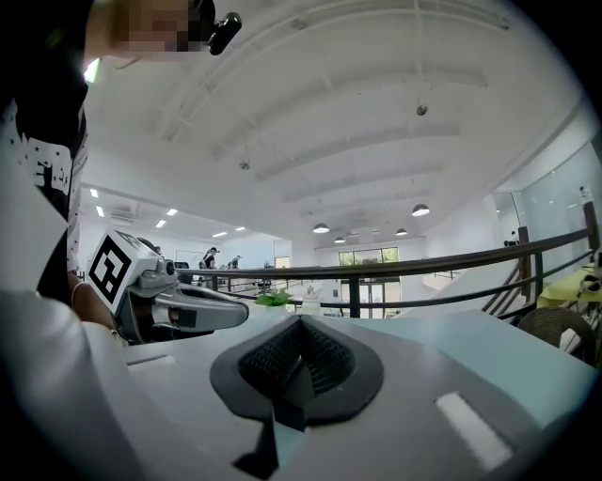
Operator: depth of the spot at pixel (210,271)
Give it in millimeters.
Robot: Approx. 1457 mm.
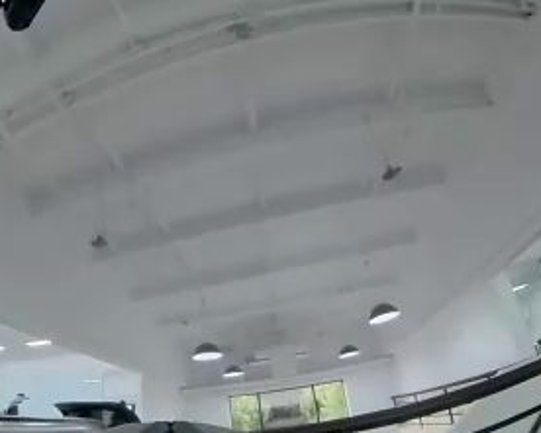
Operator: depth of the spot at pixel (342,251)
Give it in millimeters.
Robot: Approx. 5525 mm.
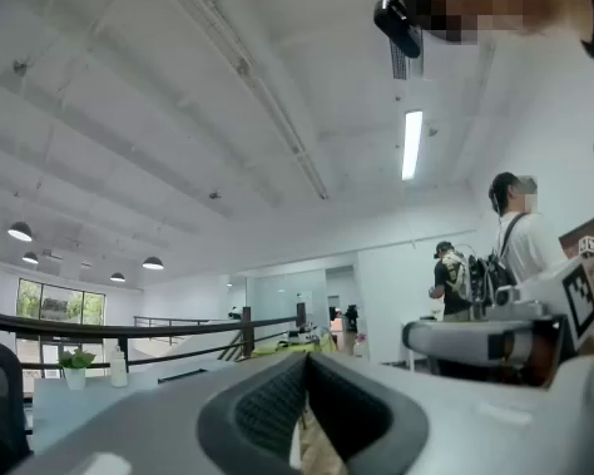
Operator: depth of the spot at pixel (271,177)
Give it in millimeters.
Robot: Approx. 3769 mm.
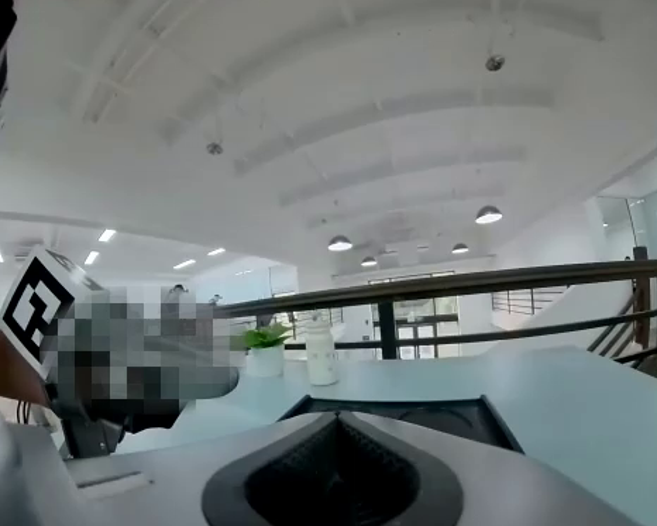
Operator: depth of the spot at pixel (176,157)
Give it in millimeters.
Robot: Approx. 2899 mm.
